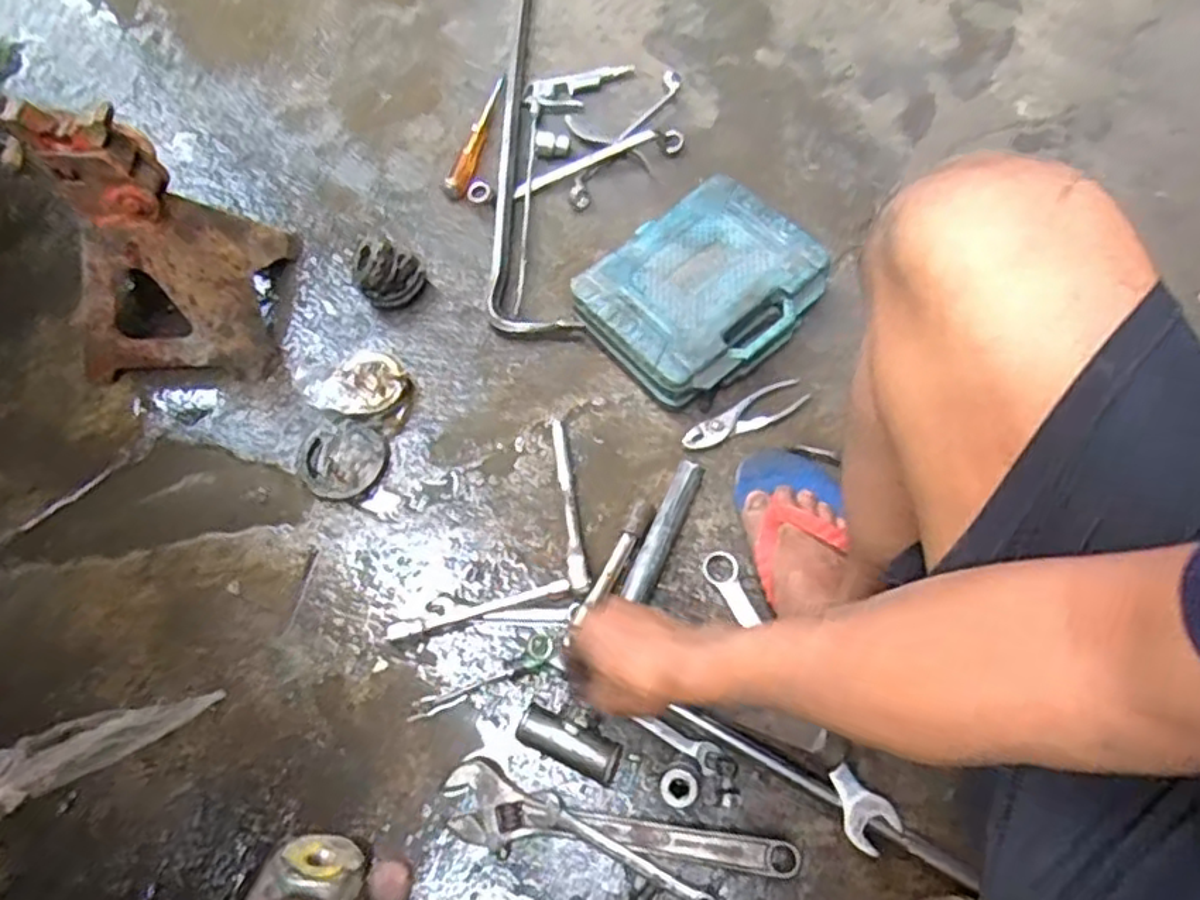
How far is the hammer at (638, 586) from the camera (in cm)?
75.2
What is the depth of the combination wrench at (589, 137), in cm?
98.4
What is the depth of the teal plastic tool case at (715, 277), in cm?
87.0
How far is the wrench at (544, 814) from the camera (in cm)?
67.3
